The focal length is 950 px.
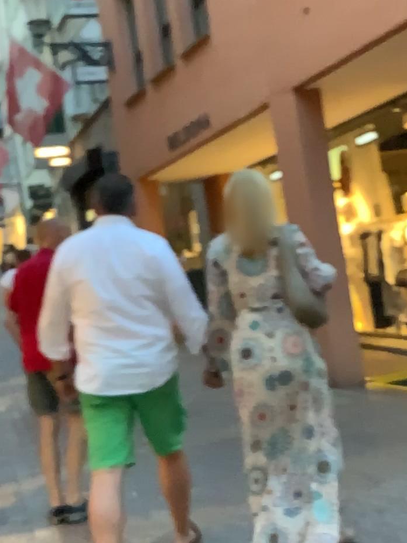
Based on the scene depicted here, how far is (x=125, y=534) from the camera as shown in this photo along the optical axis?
15.5 ft

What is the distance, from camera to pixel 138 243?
398cm

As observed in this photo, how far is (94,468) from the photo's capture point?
398 cm

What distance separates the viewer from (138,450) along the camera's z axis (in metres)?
4.19

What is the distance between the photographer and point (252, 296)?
392 centimetres

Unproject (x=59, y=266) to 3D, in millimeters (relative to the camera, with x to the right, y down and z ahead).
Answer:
(-614, -24, 4076)

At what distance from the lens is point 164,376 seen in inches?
157

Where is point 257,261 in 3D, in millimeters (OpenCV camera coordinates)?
(224, -41, 3943)

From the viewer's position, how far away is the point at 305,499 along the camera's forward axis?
12.3ft

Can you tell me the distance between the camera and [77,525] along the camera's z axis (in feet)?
16.6

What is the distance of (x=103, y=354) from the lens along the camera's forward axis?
398 centimetres
